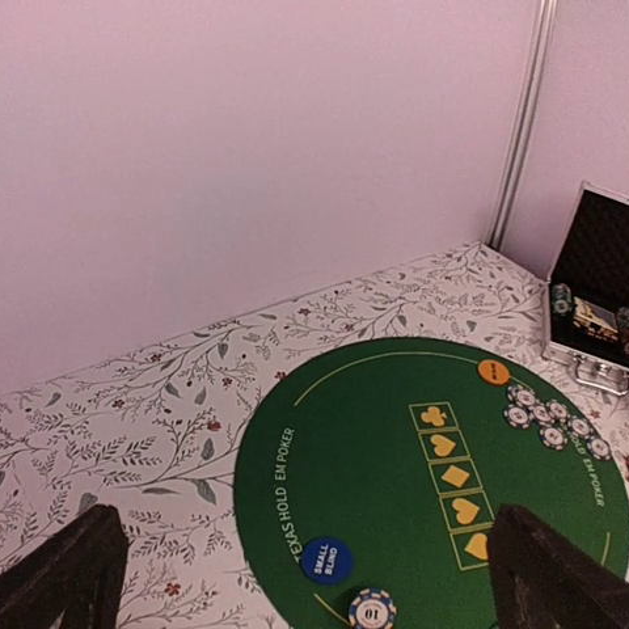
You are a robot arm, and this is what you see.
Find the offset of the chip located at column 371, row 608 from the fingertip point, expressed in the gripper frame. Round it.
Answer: right 6cm, down 28cm, forward 12cm
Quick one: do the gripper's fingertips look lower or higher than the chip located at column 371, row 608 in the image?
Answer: higher
